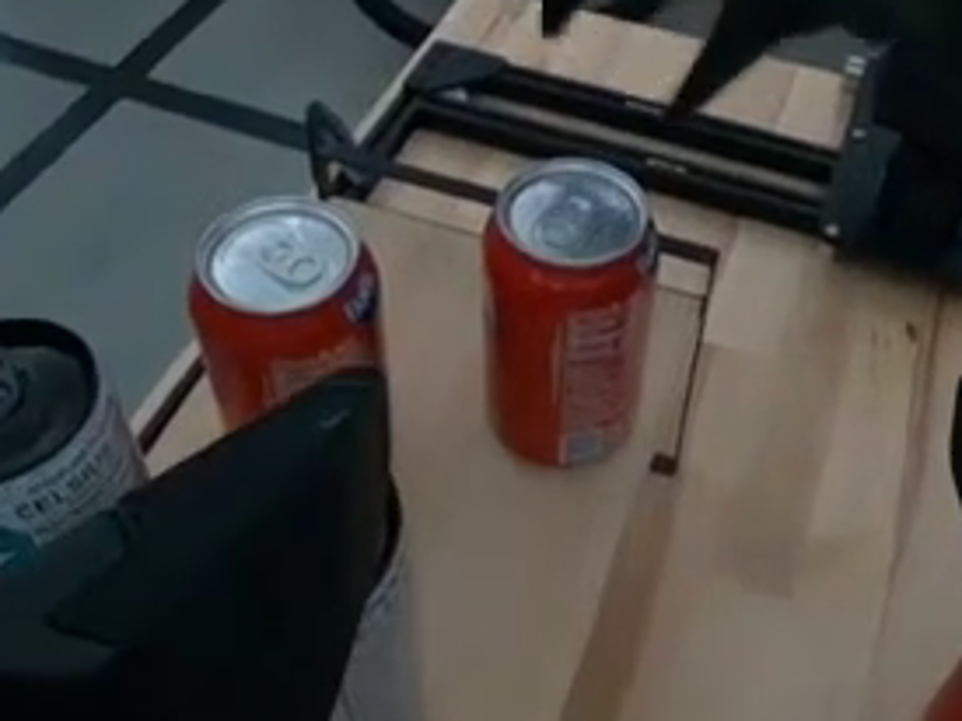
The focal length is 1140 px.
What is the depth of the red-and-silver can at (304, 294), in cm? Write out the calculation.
Physical span ≈ 6.0 cm
Endpoints: (196, 331), (376, 271)
Apparent span = sqrt((376 - 196)^2 + (331 - 271)^2) = 190 px
Depth = focal length * physical span / apparent span = 1140 * 6.0 / 190 = 36.0 cm
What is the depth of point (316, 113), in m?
0.795
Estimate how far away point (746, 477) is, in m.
0.642
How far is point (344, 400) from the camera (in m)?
0.096
